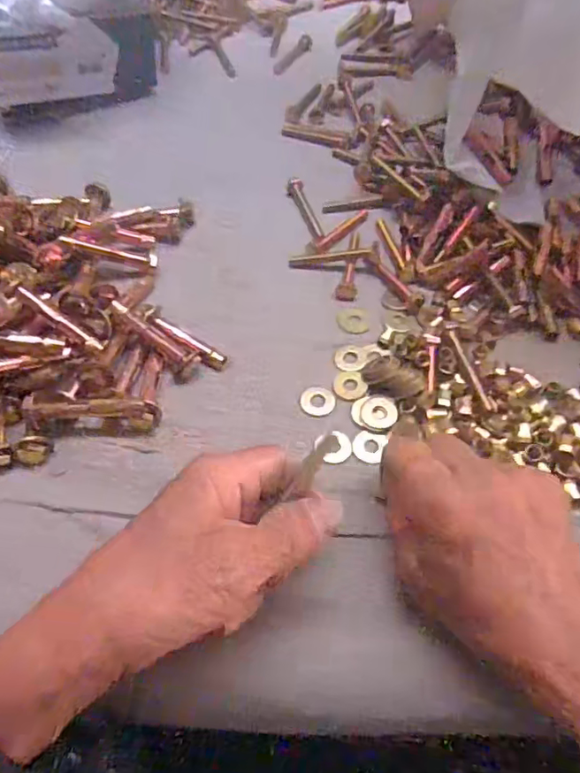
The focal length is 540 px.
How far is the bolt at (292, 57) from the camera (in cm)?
54.4
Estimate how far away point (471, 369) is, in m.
0.32
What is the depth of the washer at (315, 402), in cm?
32.1
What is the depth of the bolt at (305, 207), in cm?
41.3
